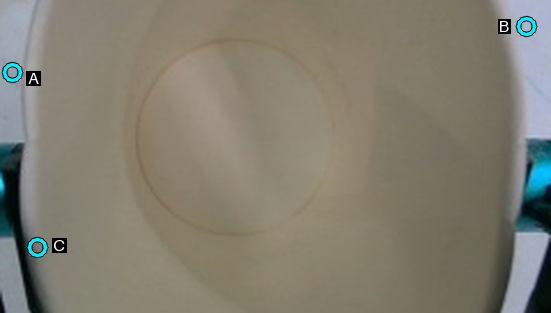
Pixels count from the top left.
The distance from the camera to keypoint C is 6.2 centimetres.
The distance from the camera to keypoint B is 19.7 centimetres.
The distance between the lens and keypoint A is 17.0 centimetres.
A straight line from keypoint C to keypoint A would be 13.3 centimetres long.
